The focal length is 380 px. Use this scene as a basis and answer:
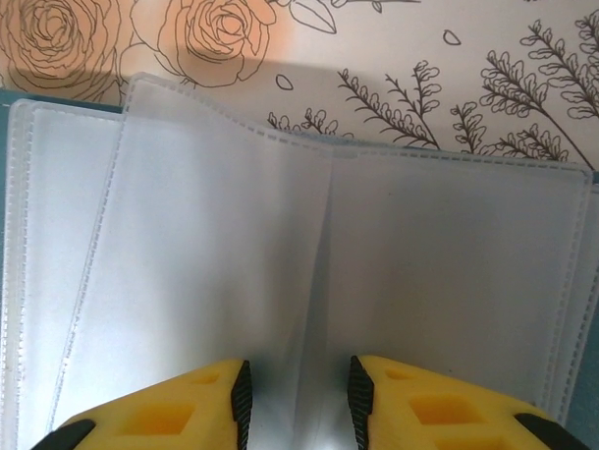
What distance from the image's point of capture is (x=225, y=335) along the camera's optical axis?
8.8 centimetres

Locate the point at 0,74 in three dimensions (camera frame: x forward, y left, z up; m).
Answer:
(0.098, 0.077, 0.039)

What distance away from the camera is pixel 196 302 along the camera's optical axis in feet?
0.288

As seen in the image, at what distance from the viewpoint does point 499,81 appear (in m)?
0.083

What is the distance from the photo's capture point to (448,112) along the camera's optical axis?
0.085 meters

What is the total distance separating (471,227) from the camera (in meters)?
0.081

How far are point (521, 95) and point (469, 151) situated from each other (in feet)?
0.051

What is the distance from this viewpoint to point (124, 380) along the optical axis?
9.3 cm

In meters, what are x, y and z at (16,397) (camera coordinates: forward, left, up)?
(0.097, 0.073, -0.044)

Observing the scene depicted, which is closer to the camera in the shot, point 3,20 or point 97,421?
point 97,421

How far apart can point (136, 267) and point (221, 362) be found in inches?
1.16

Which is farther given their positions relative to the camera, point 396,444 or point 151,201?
point 151,201

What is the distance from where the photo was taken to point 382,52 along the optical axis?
85mm

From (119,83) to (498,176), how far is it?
0.091 meters

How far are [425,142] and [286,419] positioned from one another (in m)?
0.071

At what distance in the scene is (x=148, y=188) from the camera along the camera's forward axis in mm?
85

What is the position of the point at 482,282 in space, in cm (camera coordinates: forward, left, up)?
(8.2, -3.9, -1.2)

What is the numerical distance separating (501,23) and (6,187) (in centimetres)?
11.9

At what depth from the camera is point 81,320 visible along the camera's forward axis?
9.2cm

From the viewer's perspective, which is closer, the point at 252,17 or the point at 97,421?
the point at 97,421
